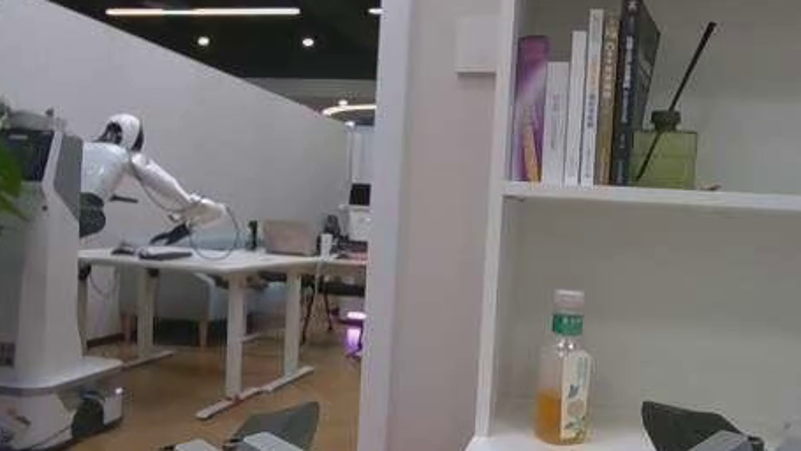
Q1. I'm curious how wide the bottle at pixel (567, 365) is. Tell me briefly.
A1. 69 mm or so.

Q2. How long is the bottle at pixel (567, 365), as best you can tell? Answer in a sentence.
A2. That's around 201 mm.

